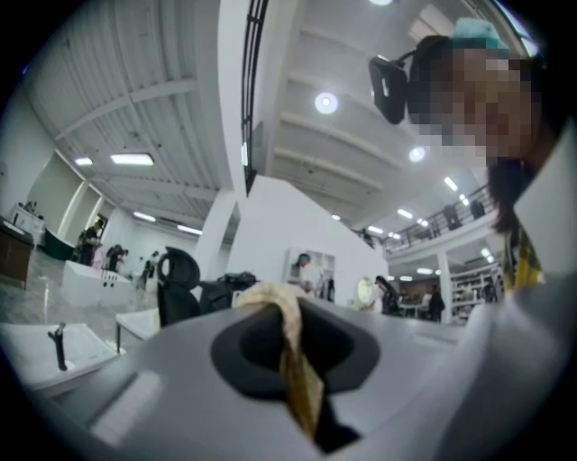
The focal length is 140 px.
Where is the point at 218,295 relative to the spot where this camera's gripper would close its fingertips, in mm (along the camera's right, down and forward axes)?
(-628, 512, 930)

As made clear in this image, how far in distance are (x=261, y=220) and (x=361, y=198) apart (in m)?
5.585

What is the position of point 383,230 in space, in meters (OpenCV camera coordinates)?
(5.052, -0.009, 6.476)

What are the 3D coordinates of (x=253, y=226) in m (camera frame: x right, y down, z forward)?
(-0.769, -0.100, 2.837)

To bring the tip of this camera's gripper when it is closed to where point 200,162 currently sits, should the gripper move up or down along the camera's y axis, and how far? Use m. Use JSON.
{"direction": "up", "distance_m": 1.134}

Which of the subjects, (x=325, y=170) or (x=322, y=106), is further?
(x=325, y=170)

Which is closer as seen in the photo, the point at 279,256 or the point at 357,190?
the point at 279,256

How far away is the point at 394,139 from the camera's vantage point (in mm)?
3506

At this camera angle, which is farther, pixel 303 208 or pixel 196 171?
pixel 303 208

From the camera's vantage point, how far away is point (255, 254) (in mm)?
2628

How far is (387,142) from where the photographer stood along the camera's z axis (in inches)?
146.79

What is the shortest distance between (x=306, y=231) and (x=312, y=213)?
544mm

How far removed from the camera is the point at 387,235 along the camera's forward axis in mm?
6170

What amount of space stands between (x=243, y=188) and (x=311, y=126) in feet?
11.259

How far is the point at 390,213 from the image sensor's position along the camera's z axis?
5.978m

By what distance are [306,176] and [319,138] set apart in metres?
1.789

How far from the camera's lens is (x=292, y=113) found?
3.603 meters

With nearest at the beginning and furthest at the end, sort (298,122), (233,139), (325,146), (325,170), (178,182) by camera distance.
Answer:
(233,139), (178,182), (298,122), (325,146), (325,170)

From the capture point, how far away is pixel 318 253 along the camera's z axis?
2.860m

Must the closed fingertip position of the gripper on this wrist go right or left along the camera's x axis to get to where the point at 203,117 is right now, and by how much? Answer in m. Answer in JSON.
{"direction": "left", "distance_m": 1.001}

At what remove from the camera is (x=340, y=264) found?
3008mm

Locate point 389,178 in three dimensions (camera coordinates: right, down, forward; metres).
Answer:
(4.427, -2.349, 5.056)

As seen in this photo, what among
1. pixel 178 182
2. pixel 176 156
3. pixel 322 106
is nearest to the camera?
pixel 176 156

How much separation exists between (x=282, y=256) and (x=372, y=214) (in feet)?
20.121

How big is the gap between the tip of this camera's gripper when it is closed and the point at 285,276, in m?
2.576

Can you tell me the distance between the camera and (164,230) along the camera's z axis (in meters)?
3.895

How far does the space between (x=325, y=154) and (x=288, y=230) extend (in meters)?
3.810
